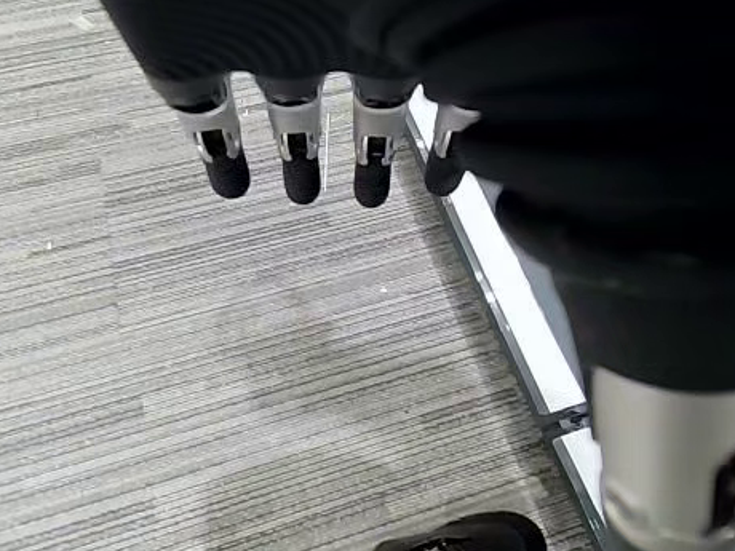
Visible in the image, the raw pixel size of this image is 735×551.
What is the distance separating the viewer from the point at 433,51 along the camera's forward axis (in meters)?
0.060

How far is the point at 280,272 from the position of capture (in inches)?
27.17

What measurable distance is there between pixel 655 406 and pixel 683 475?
0.014m

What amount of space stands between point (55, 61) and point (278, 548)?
85.3 cm

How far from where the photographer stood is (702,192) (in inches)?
1.80

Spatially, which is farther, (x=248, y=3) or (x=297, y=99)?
(x=297, y=99)

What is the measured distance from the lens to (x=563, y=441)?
46.9 centimetres

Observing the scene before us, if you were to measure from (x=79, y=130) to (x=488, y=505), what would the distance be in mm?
800

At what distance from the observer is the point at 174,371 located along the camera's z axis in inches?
24.61

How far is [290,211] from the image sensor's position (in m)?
0.735

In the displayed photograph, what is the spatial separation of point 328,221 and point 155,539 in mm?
444

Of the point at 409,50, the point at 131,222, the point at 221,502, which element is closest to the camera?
the point at 409,50

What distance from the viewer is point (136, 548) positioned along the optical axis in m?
0.541

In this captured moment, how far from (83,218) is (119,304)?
0.156 metres

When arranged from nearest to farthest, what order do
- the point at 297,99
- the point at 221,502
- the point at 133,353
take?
the point at 297,99 → the point at 221,502 → the point at 133,353

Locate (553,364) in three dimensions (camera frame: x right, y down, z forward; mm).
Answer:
(181, 87, 489)

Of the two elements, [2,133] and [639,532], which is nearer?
[639,532]

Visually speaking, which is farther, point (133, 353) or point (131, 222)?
point (131, 222)

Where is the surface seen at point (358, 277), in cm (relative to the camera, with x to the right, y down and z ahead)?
(-1.2, 0.2, 69.2)

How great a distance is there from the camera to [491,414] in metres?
0.617

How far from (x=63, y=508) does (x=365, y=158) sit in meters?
0.586

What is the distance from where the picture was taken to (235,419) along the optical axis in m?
0.603

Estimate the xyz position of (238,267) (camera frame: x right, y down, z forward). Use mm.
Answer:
(-179, -11, 692)
